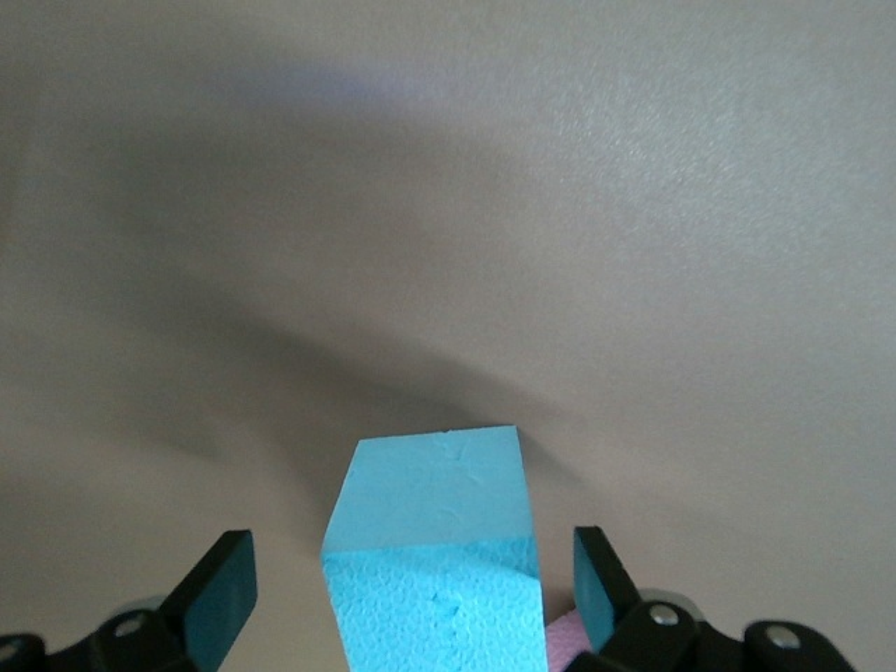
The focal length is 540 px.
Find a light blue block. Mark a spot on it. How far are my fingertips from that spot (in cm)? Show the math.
Where the fingertips would meet: at (415, 535), depth ≈ 16.4 cm
Light blue block: at (430, 553), depth ≈ 13.7 cm
Forward = object depth - fingertip depth = 13.7 - 16.4 = -2.7 cm
Right of the fingertips ≈ 0.5 cm
Down from the fingertips ≈ -0.5 cm
Straight-line distance = sqrt(forward^2 + right^2 + down^2) = sqrt((-2.7)^2 + 0.5^2 + (-0.5)^2) = 2.8 cm
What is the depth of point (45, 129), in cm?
16.5
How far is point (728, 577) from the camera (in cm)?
21.5
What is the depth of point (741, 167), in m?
0.163
